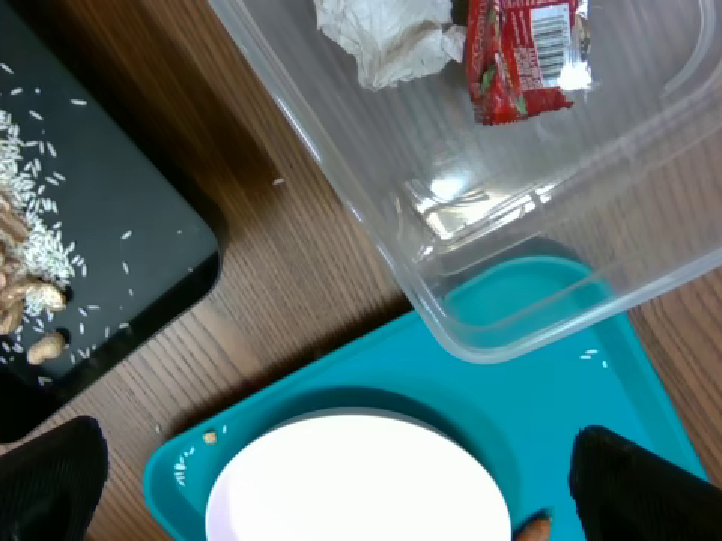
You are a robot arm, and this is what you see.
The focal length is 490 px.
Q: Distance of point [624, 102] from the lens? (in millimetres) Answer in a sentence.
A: The camera sees point [624, 102] at a depth of 233 millimetres.
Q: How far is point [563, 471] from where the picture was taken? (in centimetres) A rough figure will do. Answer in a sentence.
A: From where the picture was taken, point [563, 471] is about 31 centimetres away.
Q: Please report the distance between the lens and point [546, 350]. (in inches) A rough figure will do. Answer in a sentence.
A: Point [546, 350] has a depth from the camera of 11 inches.
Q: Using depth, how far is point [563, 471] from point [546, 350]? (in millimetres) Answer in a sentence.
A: Measured in 3D, the distance from point [563, 471] to point [546, 350] is 87 millimetres.
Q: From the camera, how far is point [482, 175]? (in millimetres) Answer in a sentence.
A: Point [482, 175] has a depth from the camera of 245 millimetres.
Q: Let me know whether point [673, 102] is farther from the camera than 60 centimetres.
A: Nope
